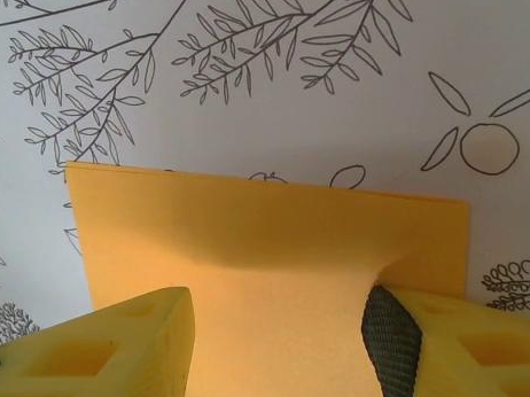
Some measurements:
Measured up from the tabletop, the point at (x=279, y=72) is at 0.0 cm.
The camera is 7.9 cm above the tabletop.
